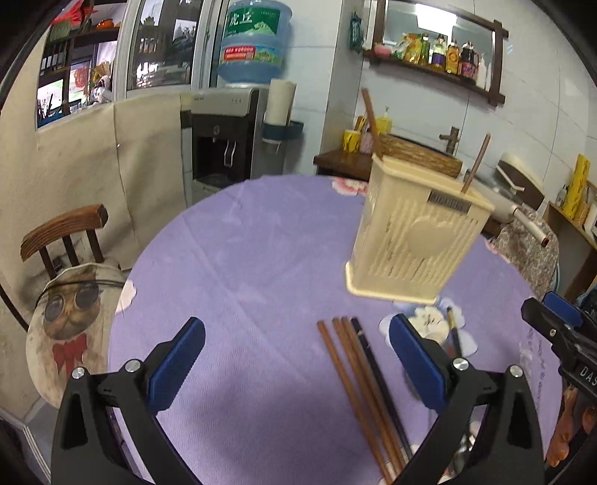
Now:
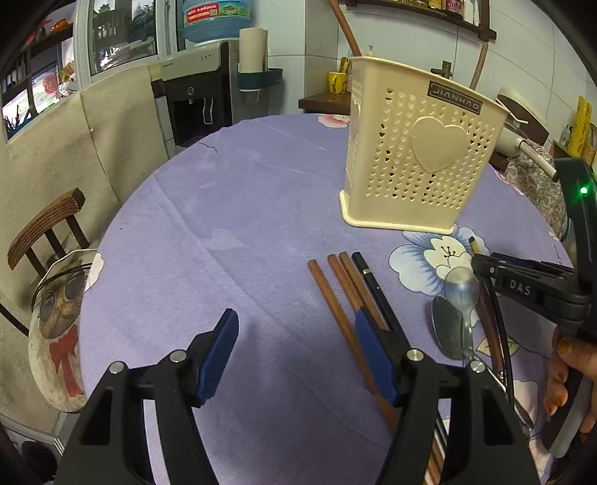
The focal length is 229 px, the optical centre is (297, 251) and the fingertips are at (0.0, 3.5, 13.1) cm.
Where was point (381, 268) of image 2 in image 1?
[373, 330]
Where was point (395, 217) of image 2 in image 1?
[388, 290]
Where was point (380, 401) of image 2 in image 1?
[364, 427]
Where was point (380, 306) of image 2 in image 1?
[369, 361]
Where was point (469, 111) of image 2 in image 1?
[459, 212]
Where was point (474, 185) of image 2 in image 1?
[458, 265]
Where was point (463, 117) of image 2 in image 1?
[453, 217]
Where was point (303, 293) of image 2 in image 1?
[312, 346]
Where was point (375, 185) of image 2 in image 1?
[375, 266]
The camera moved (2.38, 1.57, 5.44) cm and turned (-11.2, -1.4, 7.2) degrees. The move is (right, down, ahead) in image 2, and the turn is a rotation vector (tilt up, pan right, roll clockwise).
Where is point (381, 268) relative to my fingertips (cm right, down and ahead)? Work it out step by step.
In image 1: (373, 330)
Lens distortion: small
With the camera's turn undone = (373, 330) rotated by (11.2, 1.4, -7.2) degrees = (382, 273)
Parallax in y = 273 - 268 = 5 px, too small to triangulate
Estimated depth ≈ 18.7 cm
Right of the camera ≈ 7.2 cm
Down from the camera ≈ 1.4 cm
Offset = (right, down, depth) - fingertips = (7.2, 1.4, 18.7) - (0.0, 3.5, 13.1) = (7.2, -2.1, 5.6) cm
Between the fingers? no
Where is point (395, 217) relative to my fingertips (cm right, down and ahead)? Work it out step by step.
In image 1: (388, 290)
Lens distortion: too large to triangulate
Estimated depth ≈ 21.2 cm
Right of the camera ≈ 9.7 cm
Down from the camera ≈ -3.4 cm
Offset = (right, down, depth) - fingertips = (9.7, -3.4, 21.2) - (0.0, 3.5, 13.1) = (9.7, -6.9, 8.1) cm
Between the fingers? no
